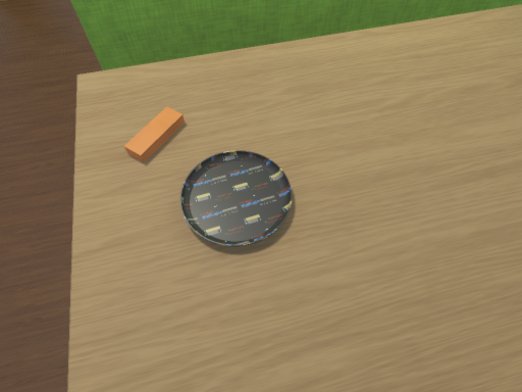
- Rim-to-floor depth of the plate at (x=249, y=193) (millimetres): 11
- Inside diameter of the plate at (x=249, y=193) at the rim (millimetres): 138
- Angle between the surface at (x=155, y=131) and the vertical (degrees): 89
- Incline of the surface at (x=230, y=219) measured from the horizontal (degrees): 0
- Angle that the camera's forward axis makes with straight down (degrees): 32
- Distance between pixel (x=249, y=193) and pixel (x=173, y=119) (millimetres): 162
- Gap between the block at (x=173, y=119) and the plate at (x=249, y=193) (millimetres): 72
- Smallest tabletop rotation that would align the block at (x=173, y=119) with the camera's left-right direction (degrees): 58
